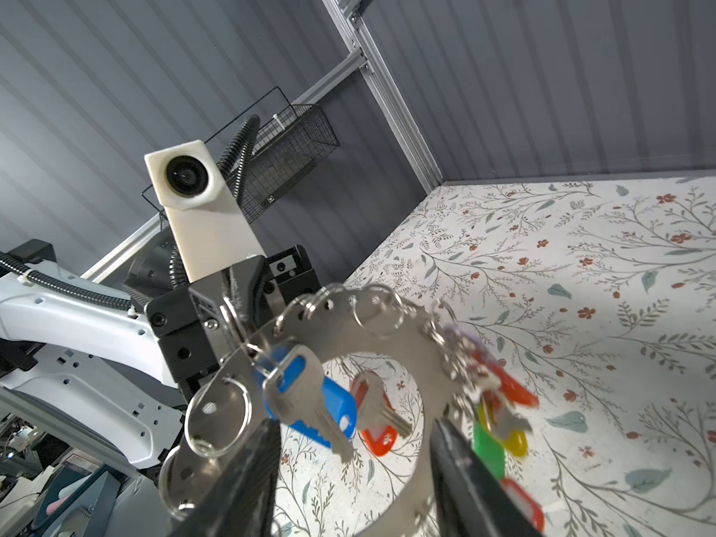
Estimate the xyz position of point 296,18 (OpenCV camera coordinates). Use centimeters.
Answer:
(-14.2, -53.8, 67.8)

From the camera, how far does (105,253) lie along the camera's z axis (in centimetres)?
61.9

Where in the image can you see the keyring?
(411,334)

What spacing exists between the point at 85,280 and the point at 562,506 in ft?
1.628

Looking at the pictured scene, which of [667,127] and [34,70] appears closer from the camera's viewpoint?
[667,127]

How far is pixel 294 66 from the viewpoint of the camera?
2.282ft

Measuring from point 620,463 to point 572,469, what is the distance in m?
0.036

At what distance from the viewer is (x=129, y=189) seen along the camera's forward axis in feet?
2.015

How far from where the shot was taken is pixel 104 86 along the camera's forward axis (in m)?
0.566

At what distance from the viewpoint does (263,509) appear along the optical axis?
2.98 inches

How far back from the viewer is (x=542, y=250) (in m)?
0.461

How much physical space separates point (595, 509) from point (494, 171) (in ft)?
2.064

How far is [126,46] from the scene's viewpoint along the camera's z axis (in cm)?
56.8

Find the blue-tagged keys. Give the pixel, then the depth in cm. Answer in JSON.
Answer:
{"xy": [302, 393], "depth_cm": 10.9}

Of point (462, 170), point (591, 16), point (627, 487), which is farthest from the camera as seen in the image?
point (462, 170)

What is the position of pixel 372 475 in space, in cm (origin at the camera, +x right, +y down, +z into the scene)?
(1.8, 23.7, 37.4)

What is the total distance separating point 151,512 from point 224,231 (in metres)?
0.679

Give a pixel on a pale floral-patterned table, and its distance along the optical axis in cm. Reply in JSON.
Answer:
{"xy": [593, 326], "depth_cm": 34.0}

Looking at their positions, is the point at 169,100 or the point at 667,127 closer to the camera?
the point at 667,127

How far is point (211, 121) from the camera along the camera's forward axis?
65.0 cm
